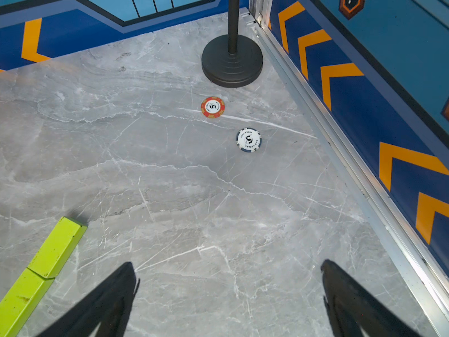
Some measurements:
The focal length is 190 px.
The forward distance from the fingertips along the approach axis to the yellow corner block at x=48, y=261 is 0.088 meters.
Compared with the fingertips, the yellow corner block at x=48, y=261 sits off to the side by 0.216 meters left.
